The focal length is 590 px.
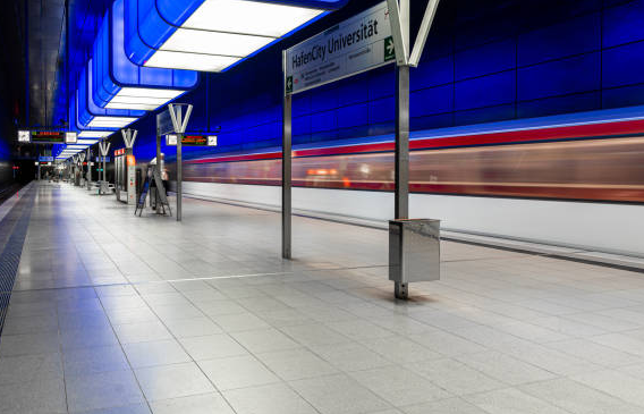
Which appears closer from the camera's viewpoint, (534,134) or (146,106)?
(534,134)

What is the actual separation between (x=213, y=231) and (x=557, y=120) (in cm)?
739

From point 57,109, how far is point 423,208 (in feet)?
157

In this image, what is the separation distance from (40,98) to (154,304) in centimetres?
4629

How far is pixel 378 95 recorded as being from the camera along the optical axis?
16.2 metres

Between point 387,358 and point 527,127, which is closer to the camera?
point 387,358

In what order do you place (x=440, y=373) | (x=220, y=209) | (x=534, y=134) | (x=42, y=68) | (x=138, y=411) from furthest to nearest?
1. (x=42, y=68)
2. (x=220, y=209)
3. (x=534, y=134)
4. (x=440, y=373)
5. (x=138, y=411)

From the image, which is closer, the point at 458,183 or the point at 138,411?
the point at 138,411

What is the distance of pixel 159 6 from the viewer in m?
10.8

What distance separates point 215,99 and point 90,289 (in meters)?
25.2

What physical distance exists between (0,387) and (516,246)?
28.8 feet

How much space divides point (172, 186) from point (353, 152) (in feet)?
87.2

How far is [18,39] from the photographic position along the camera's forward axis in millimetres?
27131

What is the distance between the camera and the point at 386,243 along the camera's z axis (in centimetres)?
1123

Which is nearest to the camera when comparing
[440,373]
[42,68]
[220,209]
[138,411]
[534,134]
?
[138,411]

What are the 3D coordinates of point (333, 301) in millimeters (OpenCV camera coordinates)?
(123, 978, 6113)

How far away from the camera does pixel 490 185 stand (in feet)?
39.1

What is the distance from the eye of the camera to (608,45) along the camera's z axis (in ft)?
32.4

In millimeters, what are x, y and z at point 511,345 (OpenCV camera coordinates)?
(1472, 1073, 4576)

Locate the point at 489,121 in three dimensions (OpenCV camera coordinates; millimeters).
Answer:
(3518, -1788, 12459)

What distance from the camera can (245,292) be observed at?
6.55 m

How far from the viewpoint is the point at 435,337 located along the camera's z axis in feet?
15.7

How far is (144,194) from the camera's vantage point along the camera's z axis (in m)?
17.8
